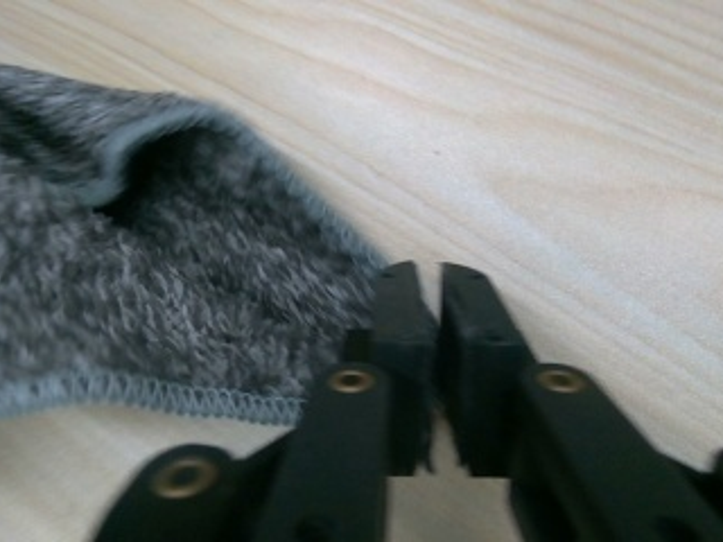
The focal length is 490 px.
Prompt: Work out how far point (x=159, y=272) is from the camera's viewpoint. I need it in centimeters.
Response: around 9.8 centimeters

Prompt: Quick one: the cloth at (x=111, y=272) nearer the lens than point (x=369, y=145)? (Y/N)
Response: Y

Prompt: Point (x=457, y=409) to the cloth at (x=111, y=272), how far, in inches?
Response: around 2.7 inches

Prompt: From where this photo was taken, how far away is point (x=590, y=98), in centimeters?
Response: around 13.1 centimeters

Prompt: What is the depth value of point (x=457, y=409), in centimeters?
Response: around 7.8 centimeters

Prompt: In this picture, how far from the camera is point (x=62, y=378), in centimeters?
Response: around 8.7 centimeters

